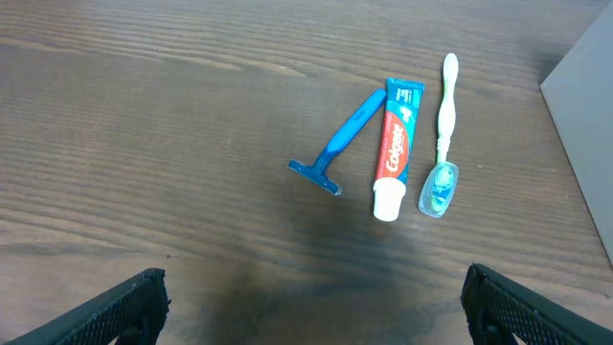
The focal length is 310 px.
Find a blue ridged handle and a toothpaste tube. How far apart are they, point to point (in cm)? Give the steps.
Blue ridged handle: at (348, 132), depth ≈ 23.8 cm
Toothpaste tube: at (405, 91), depth ≈ 27.1 cm
Difference across the image ≈ 6.8 cm
Depth difference = 27.1 − 23.8 = 3.3 cm
Straight-line distance = √(difference across the image² + depth difference²) = √(6.8² + 3.3²) = 7.6 cm
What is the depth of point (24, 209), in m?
0.211
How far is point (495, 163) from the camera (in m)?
0.246
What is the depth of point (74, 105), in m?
0.264
